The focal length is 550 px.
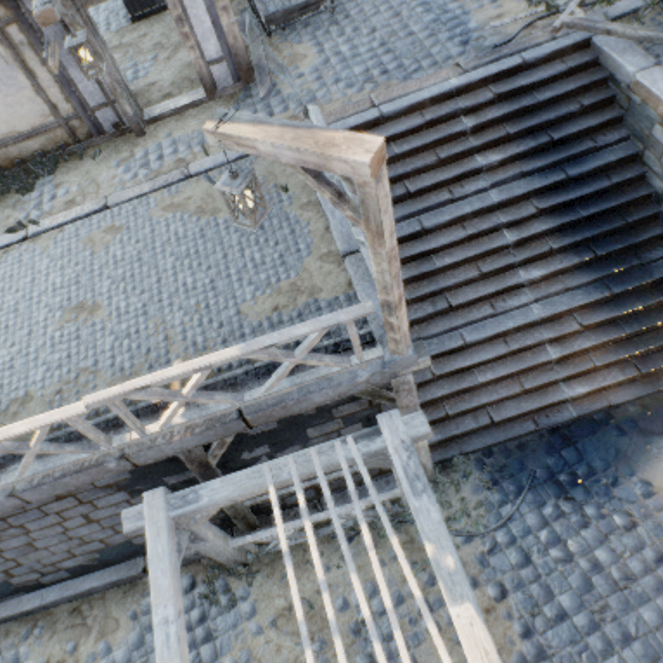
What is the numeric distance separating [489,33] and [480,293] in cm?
426

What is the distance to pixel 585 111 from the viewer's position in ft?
28.3

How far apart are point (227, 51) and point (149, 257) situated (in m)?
3.89

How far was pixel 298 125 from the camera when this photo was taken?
4.09 meters

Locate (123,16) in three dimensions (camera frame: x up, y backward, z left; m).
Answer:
(7.33, -11.83, 4.84)

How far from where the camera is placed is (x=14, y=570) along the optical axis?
802 cm

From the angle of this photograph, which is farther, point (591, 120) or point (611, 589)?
point (591, 120)

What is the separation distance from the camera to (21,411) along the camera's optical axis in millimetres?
6852

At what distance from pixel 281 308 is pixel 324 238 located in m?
1.20

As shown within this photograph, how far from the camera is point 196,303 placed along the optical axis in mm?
7227

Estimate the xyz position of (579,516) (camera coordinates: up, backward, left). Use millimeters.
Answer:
(-2515, -8375, -3358)

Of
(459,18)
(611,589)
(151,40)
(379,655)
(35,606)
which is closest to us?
(379,655)

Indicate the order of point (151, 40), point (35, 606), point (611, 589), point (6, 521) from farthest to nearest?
point (151, 40)
point (35, 606)
point (611, 589)
point (6, 521)

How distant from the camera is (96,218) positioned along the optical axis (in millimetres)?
8450

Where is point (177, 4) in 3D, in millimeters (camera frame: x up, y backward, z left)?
(5067, -7944, 2395)

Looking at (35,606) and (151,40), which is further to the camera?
(151,40)

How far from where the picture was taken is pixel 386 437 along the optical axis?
6.13 m

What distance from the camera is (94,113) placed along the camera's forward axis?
8988 mm

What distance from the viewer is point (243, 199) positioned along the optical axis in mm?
4691

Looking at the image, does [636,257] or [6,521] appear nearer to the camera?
[6,521]

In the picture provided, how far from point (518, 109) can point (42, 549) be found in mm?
9552

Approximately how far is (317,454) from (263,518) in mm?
2981

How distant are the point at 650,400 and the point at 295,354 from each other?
6091 millimetres
